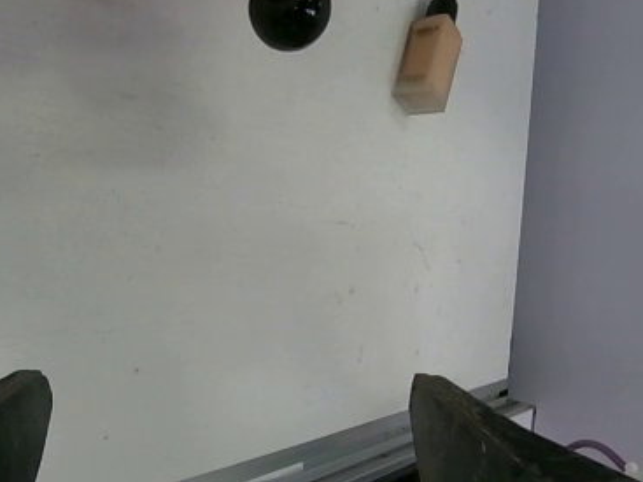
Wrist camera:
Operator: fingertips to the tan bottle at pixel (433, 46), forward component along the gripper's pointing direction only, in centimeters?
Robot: 39.7 centimeters
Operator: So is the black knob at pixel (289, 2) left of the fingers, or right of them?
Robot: right
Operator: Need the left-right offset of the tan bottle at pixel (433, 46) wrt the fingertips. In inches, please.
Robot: right 5.5 inches
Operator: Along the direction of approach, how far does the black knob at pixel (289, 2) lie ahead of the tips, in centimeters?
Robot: 15.8 centimeters
